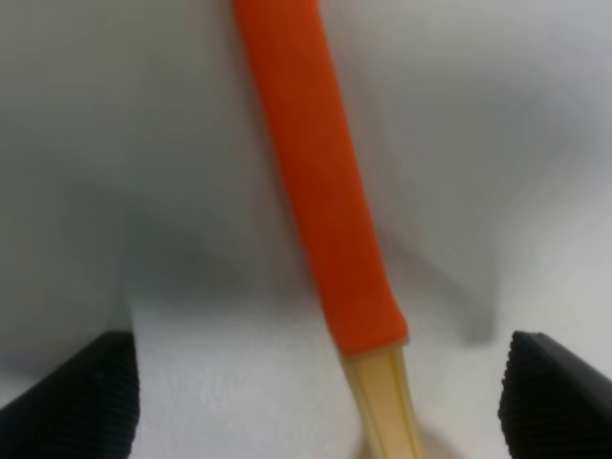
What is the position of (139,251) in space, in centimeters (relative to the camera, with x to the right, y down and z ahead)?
(-3.2, 0.4, 11.1)

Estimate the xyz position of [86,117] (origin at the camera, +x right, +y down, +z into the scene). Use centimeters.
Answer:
(-3.8, -2.0, 10.1)

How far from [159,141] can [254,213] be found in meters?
0.022

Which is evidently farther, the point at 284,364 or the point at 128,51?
the point at 284,364

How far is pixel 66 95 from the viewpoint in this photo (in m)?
0.099

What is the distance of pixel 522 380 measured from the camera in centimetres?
11.1

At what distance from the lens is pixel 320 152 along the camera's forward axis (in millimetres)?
108

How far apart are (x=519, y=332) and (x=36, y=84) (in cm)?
10.2

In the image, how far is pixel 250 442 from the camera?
127 mm

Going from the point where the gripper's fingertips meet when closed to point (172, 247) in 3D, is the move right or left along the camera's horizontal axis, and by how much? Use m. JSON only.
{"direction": "left", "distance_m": 0.030}

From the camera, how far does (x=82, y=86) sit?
0.327 ft

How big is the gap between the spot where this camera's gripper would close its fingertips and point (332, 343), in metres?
0.008

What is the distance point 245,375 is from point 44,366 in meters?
0.040

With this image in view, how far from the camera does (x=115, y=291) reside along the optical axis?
112 millimetres

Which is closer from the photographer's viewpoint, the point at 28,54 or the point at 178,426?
the point at 28,54

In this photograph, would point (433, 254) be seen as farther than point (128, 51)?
Yes

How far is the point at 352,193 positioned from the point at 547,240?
0.154ft

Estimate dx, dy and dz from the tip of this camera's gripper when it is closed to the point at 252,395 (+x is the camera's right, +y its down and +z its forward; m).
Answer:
(-0.016, 0.004, 0.004)

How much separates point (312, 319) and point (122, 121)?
0.054 m

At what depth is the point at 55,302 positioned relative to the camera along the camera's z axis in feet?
0.361

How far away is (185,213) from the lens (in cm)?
11.0

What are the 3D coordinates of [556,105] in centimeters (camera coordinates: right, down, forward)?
(5.1, -2.6, 11.8)

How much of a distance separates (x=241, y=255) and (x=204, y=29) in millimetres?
42

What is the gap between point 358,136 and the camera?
0.111 m
